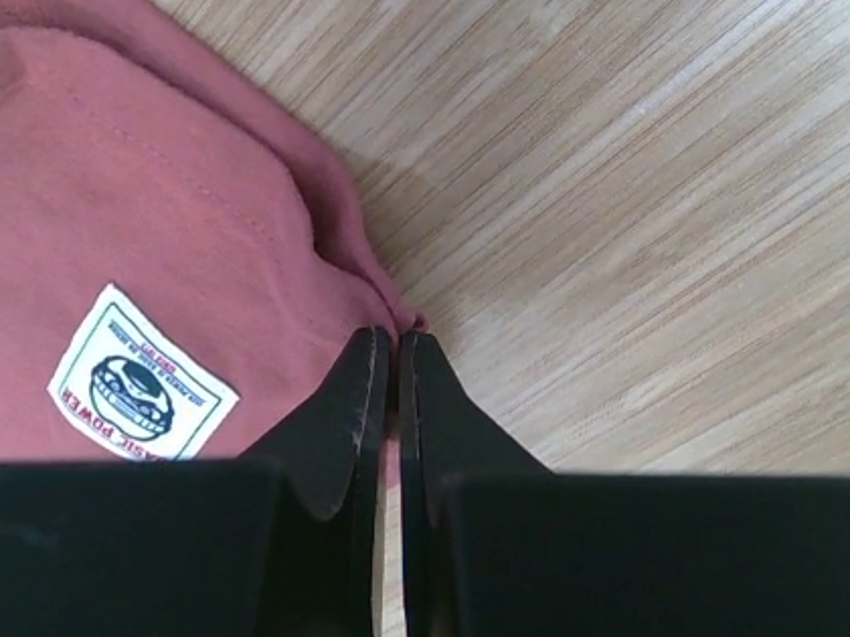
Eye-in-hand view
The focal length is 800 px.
**Question:** Hey, can you tell me if the white label is wider than 2.2cm? Write 1 for yes and 0 for no.
**Answer:** 1

**Question:** Which lateral direction should the white label be displaced in so that it is horizontally centred in the frame, the camera remaining stationary?
**Answer:** Right.

